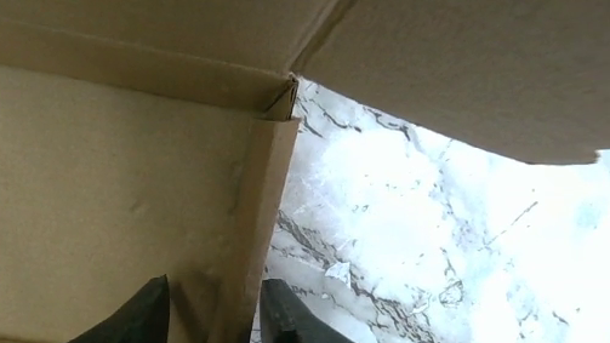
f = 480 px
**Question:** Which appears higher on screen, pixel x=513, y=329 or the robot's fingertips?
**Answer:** the robot's fingertips

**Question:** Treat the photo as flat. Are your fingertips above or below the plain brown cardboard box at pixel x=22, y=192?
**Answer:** below

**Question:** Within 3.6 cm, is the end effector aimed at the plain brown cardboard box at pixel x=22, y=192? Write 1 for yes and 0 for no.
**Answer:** 0

